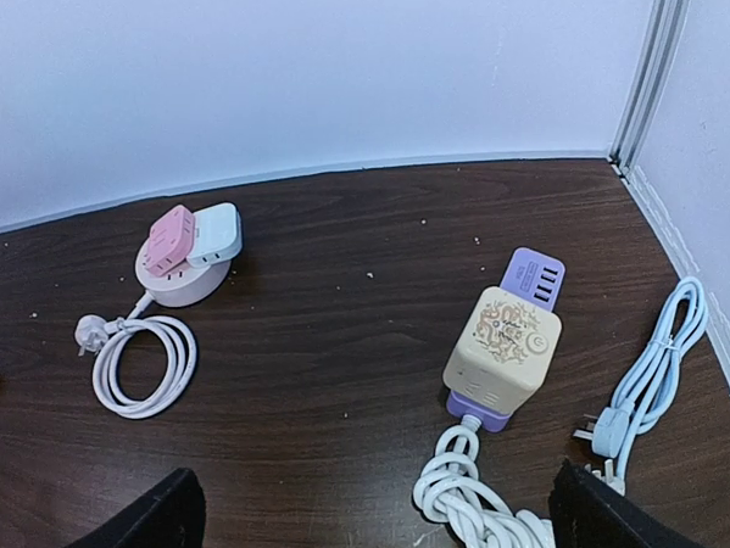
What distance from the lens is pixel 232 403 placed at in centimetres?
31.8

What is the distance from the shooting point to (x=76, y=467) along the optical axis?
0.926ft

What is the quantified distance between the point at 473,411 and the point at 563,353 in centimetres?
10.6

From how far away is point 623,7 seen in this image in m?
0.344

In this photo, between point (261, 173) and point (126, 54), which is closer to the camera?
point (126, 54)

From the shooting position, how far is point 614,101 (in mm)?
442

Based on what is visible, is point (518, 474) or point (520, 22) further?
point (520, 22)

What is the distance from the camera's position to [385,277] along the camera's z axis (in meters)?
0.384

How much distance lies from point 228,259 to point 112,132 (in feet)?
0.870

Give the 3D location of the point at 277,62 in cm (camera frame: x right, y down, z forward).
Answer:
(-9.6, -22.9, 40.3)

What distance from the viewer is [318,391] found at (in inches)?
12.59

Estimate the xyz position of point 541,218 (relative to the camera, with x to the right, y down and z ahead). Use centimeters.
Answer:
(18.9, -6.0, 41.4)

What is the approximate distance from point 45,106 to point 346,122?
40.0cm

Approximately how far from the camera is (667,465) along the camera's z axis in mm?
245

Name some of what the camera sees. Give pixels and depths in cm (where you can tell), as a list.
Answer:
- round pink socket (177, 284): 36.4 cm
- knotted cord (488, 512)
- beige cube plug (501, 341): 23.1 cm
- purple strip (534, 278): 33.1 cm
- coiled white cord (140, 353)

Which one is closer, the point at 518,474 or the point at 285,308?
the point at 518,474

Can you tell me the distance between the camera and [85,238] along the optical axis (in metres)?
0.465

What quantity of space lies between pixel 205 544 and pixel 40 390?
25.1cm
